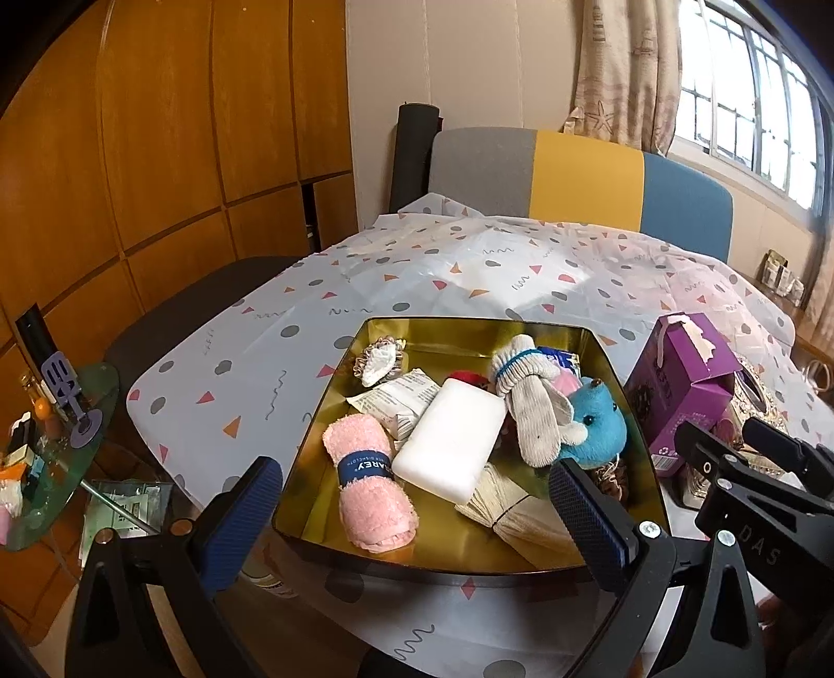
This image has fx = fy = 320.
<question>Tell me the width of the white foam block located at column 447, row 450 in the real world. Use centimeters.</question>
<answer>I'd say 5.7 centimeters.</answer>
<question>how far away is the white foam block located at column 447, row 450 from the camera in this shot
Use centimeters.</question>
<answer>It's roughly 21.5 centimeters from the lens.</answer>
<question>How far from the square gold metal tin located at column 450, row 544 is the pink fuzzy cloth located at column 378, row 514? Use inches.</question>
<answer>Best guess: 2.5 inches.</answer>
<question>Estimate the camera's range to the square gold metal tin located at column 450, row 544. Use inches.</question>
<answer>Maybe 8.4 inches.</answer>
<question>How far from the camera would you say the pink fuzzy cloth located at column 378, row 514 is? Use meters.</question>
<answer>Estimated at 0.200 meters.</answer>
